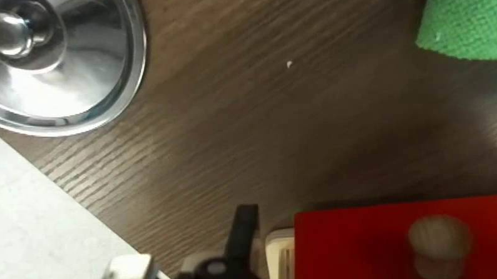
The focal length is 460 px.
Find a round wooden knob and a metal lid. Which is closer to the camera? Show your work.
Round wooden knob: at (439, 244), depth ≈ 16.2 cm
Metal lid: at (27, 38), depth ≈ 18.7 cm
Comparison: 16.2 < 18.7
Closer to the camera: round wooden knob
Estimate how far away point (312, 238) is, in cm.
20.0
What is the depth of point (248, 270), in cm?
11.6
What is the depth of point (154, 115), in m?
0.211
